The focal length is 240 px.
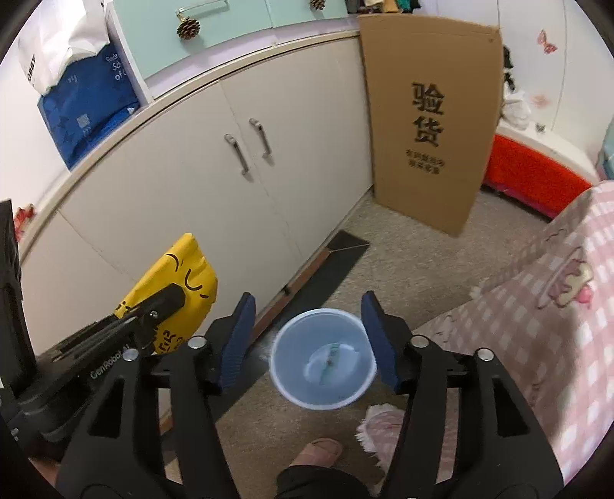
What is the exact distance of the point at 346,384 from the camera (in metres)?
0.59

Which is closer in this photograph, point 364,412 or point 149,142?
point 149,142

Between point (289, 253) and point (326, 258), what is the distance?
0.737ft

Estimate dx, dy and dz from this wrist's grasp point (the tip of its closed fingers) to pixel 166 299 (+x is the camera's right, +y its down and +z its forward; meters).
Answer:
(-0.093, 0.004, 0.000)

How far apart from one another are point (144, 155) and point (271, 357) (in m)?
0.50

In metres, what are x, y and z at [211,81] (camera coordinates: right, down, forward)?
(-0.183, -0.290, 0.348)

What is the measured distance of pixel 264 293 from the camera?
2.478 ft

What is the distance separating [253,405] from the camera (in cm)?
63.5

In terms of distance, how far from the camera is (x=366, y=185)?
1011 millimetres

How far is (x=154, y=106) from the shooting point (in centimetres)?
29.1

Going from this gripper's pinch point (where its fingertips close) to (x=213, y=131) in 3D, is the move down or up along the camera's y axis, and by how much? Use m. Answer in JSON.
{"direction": "up", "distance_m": 0.239}

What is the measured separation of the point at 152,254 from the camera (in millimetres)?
402

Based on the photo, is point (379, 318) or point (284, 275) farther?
point (284, 275)

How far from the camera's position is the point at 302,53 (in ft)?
1.51

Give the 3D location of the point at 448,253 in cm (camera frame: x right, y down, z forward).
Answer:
(56.5, 7.0, 84.2)

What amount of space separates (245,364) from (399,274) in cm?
66.0

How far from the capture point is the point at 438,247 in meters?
0.87

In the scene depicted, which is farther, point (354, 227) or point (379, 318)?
point (354, 227)

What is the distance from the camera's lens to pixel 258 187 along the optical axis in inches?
21.96

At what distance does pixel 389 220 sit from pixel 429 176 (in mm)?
285

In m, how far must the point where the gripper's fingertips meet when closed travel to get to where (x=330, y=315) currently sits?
0.45

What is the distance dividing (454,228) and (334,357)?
0.69 m

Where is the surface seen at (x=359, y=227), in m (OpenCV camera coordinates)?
(0.222, -0.035, 1.014)

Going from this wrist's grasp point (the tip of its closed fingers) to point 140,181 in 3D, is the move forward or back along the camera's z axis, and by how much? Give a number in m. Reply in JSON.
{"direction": "forward", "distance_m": 0.201}

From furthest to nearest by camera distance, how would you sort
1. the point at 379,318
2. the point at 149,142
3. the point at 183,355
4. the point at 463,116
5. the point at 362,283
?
the point at 362,283 > the point at 463,116 > the point at 149,142 > the point at 379,318 > the point at 183,355

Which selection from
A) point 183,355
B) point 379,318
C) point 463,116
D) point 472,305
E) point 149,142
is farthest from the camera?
point 463,116

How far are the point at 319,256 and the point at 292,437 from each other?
69.3 cm
